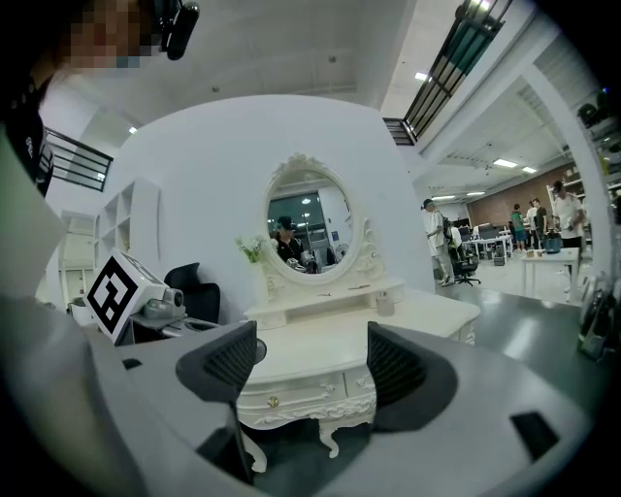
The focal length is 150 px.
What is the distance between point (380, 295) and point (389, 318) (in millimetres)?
93

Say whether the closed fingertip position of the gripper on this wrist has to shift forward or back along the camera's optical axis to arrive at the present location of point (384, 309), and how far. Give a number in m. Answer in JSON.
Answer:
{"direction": "forward", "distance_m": 0.384}

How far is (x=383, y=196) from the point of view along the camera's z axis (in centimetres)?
76.1

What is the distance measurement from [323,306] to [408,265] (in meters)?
0.526

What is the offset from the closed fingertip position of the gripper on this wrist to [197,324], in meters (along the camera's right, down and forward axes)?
(-0.127, 0.035, 0.032)

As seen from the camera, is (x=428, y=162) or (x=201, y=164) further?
(x=428, y=162)

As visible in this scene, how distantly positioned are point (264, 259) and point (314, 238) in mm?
286

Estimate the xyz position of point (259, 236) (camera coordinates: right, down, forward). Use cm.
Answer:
(-22.0, -6.2, 61.4)

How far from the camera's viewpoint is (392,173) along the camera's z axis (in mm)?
770

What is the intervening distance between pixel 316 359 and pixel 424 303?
478mm

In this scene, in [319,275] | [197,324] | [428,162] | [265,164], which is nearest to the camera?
[197,324]

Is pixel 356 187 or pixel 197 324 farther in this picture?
pixel 356 187

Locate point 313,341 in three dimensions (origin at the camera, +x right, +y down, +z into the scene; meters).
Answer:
(0.012, 0.300, 0.442)

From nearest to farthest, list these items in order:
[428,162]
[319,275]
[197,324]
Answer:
[197,324], [319,275], [428,162]

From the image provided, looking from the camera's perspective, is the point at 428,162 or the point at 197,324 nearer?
the point at 197,324

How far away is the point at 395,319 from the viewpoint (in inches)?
17.67

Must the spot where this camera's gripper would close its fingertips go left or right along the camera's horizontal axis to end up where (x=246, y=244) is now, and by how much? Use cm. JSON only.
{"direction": "left", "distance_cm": 24.7}

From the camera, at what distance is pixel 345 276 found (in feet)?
2.329

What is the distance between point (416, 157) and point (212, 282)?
3.699 meters

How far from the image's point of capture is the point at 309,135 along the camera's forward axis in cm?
78.4

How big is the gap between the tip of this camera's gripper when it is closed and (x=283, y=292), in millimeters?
630

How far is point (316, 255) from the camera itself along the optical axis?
0.772 m

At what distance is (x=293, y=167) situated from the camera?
72.8 cm

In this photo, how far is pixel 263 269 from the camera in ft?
2.301

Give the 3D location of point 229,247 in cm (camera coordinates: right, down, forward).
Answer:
(-45.6, -2.1, 76.7)

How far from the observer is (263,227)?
0.724 metres

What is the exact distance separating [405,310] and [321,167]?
777 millimetres
